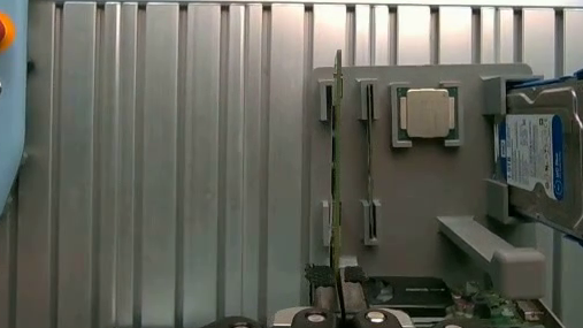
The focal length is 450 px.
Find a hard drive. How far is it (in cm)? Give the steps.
Pixel: (562, 129)
Edge pixels: (564, 78), (564, 231)
Span in pixels = 231 - 78 = 153 px
True span ≈ 10.3 cm
Distance = focal length × true span / span in pixels = 450 × 10.3 / 153 = 30.3 cm
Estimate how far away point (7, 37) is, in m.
0.39
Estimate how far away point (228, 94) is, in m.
0.43
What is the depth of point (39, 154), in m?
0.43
